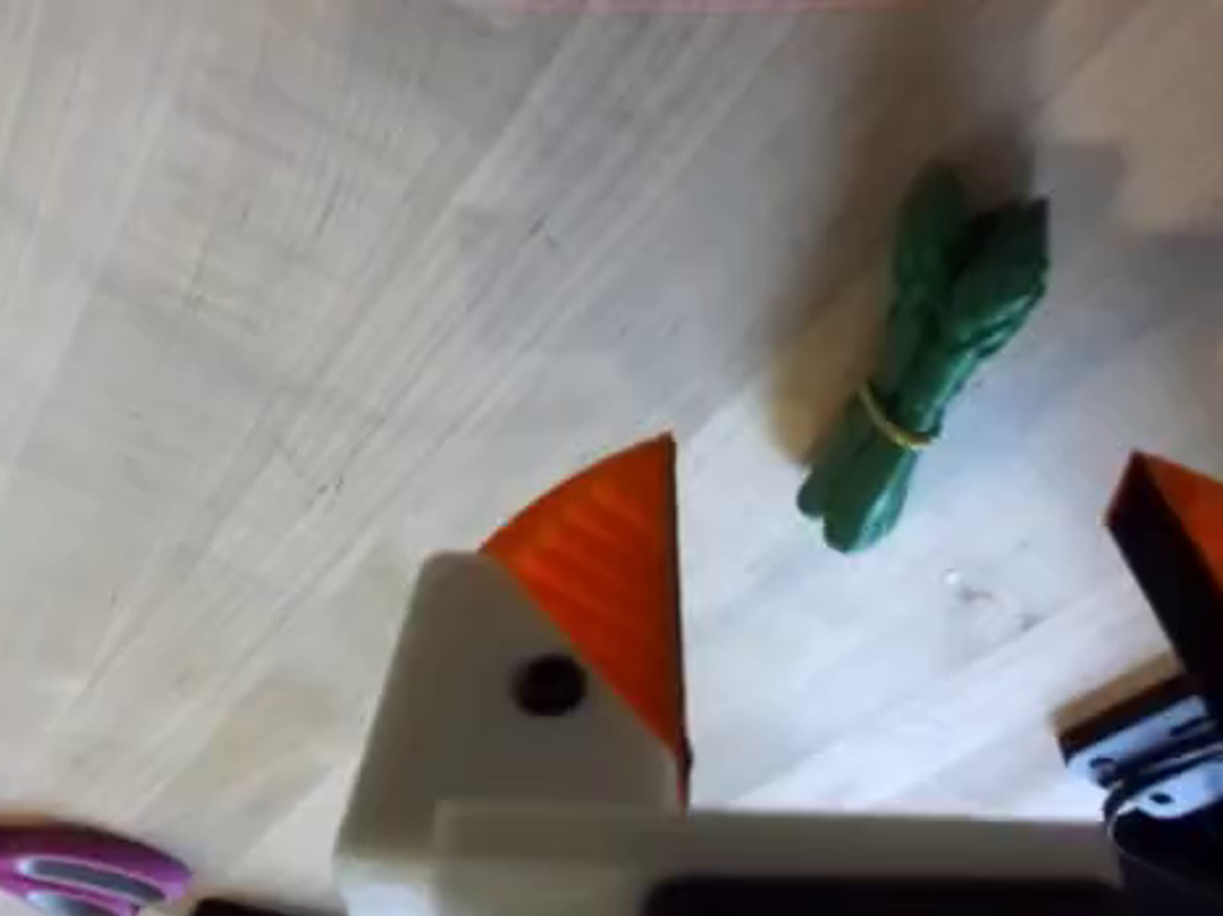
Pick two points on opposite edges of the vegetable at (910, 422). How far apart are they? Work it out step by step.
True size ≈ 7.9 cm
Edges: (864, 549), (987, 212)
Size in pixels = √((987 - 864)² + (549 - 212)²) = 359 px
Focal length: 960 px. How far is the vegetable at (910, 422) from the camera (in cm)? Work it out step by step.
Distance from the camera = focal length × true size / size in pixels = 960 × 7.9 / 359 = 21.1 cm
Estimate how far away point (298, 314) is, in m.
0.228
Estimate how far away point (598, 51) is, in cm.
19.0
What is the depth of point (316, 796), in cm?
35.5
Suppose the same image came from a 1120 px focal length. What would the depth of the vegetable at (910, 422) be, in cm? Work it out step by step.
Distance from the camera = focal length × true size / size in pixels = 1120 × 7.9 / 359 = 24.6 cm
